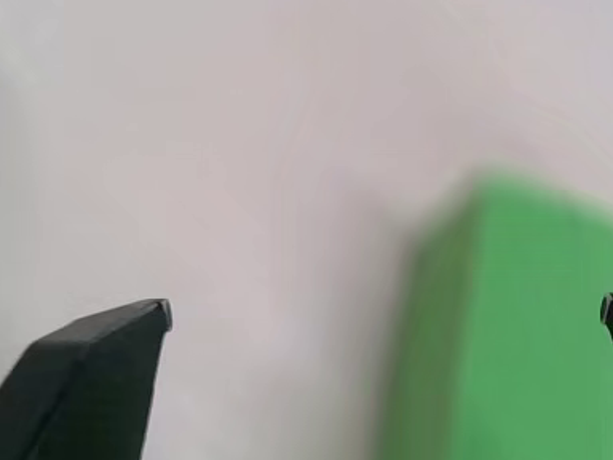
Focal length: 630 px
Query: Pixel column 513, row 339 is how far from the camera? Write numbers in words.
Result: Fourteen centimetres
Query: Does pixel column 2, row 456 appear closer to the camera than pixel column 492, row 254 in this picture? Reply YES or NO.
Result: YES
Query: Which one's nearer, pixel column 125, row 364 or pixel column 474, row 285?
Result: Pixel column 125, row 364
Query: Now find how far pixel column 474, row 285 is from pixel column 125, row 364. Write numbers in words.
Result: Nine centimetres
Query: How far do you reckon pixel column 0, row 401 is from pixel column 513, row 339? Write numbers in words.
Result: Eleven centimetres
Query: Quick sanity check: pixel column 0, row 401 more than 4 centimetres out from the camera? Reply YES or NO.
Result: YES
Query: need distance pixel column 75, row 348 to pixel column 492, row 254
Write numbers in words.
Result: Ten centimetres
